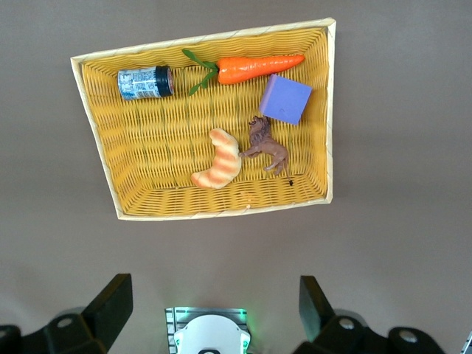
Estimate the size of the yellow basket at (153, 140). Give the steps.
Physical size: about 38.1 cm
Edge pixels: (96, 142), (331, 110)
Apparent size = sqrt((331 - 96)^2 + (142 - 110)^2) = 237 px
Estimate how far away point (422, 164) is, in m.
0.541
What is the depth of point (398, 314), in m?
0.684
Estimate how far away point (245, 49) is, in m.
0.436
